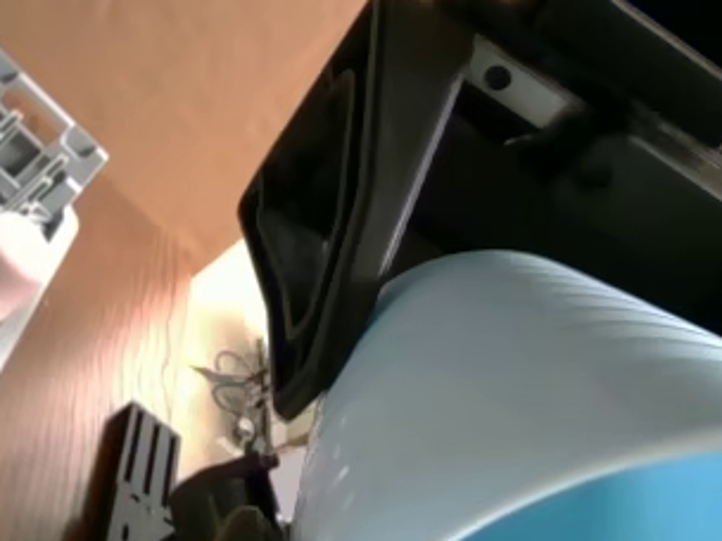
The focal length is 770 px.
Which of the two, point [229, 193] or point [264, 482], is further from the camera? Tell me briefly.

That would be point [229, 193].

What depth would a depth sensor at the camera report for point [264, 134], in m? Tell me briefly.

It's 0.932 m away.

Given point [419, 41] and point [29, 314], return the one farther from the camera. Tell me briefly.

Looks like point [29, 314].

How far is point [264, 134] away from point [419, 41], in m? Tell me briefly.

~0.804 m

please estimate depth for point [514, 55]
[m] Tell me briefly.

I'd estimate 0.164 m.

